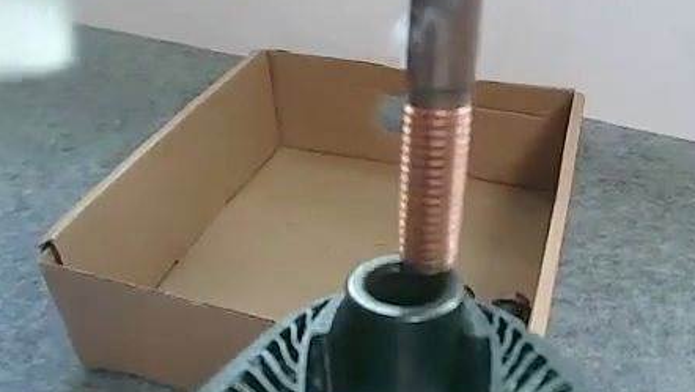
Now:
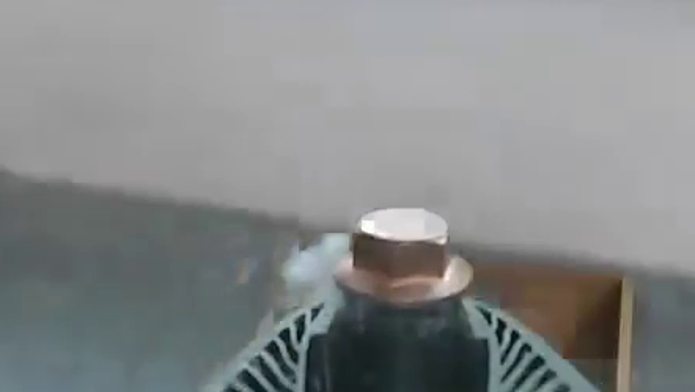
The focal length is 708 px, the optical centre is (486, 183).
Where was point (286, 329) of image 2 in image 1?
on the gripper
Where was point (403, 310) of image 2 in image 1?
moved
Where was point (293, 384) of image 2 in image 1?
on the gripper
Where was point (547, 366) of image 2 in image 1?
on the gripper
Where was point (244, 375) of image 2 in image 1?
on the gripper
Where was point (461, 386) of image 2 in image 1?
on the gripper
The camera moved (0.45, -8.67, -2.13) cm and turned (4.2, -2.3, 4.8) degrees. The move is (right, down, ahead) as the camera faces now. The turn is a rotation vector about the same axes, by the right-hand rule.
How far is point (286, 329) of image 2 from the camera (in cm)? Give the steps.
Same point in image 1: it moves with the camera, so can't triangulate
Estimated depth ≈ 11.0 cm
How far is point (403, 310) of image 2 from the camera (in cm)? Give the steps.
Same point in image 1: it moved, so can't triangulate
Estimated depth ≈ 10.5 cm
